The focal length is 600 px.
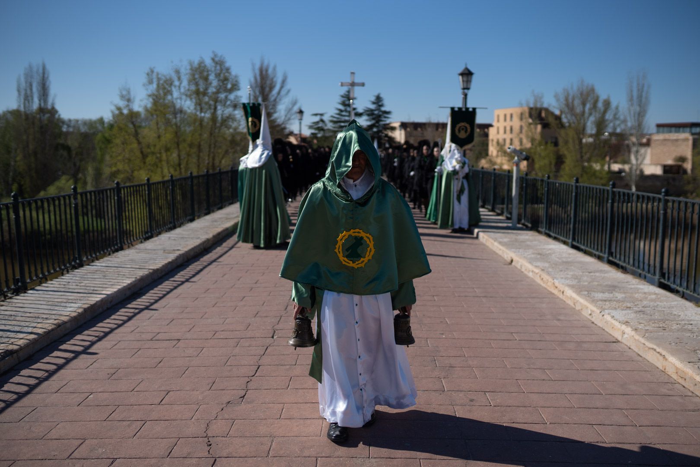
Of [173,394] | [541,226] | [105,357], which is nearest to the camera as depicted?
[173,394]

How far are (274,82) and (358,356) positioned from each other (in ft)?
132

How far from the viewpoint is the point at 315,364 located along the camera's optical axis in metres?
3.79

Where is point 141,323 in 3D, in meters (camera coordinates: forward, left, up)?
(6.33, 2.20, -0.95)

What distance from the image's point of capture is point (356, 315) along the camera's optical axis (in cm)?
373

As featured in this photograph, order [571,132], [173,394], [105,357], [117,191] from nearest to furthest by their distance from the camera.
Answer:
[173,394] < [105,357] < [117,191] < [571,132]

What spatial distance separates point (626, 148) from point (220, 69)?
5253 cm

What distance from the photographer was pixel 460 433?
3.78 metres

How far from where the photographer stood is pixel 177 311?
6836mm

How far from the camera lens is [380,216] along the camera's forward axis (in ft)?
12.2

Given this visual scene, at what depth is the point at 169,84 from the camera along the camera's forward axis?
133ft

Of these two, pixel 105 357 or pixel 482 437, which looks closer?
pixel 482 437

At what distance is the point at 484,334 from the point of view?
235 inches

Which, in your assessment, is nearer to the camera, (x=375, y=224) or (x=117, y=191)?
(x=375, y=224)

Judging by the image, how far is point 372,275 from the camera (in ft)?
12.1

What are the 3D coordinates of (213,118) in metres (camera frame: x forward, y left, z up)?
(41.47, 9.43, 7.97)

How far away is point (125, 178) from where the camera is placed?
4188cm

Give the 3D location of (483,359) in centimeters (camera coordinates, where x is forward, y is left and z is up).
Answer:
(520, -116, -109)

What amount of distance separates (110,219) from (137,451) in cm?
752

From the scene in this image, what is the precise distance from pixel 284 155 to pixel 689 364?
13.7m

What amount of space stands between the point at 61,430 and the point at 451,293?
5.16 meters

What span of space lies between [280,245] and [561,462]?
28.0ft

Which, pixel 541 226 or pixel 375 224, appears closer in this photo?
pixel 375 224
